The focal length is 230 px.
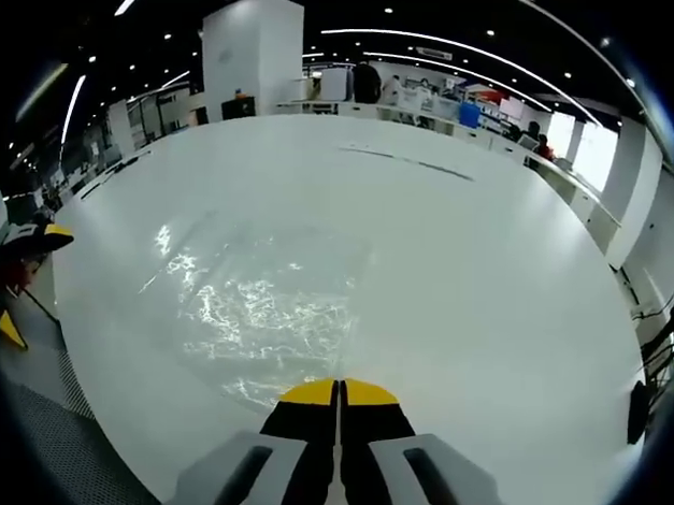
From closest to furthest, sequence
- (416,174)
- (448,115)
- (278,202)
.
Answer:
(278,202) < (416,174) < (448,115)

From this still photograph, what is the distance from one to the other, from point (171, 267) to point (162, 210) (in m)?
0.161

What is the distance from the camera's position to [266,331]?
14.5 cm

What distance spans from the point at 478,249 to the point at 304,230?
0.632ft

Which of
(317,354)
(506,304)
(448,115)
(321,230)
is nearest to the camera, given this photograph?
(317,354)

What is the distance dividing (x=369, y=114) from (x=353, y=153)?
2177mm

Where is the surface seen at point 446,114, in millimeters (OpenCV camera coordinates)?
(1139, -1481, 1887)

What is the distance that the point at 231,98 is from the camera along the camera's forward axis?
2055 mm

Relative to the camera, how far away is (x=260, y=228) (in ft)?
0.769

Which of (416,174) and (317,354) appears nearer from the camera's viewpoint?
(317,354)

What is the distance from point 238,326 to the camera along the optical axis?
0.146 meters

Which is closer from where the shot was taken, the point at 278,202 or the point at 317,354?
the point at 317,354

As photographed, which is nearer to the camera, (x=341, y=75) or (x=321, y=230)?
(x=321, y=230)

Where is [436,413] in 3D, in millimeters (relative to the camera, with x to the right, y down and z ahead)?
(61, 95, 103)

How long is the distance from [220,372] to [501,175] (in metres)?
0.689

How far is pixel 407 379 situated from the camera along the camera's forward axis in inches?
4.77

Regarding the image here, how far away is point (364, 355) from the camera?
135 mm

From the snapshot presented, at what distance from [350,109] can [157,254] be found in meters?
2.529

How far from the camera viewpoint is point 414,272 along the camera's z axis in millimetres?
192

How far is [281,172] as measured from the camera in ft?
1.172

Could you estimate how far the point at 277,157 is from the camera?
1.384 ft

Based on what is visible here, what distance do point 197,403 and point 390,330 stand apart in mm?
140

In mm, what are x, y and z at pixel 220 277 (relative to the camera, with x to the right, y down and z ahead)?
(-101, 21, 180)
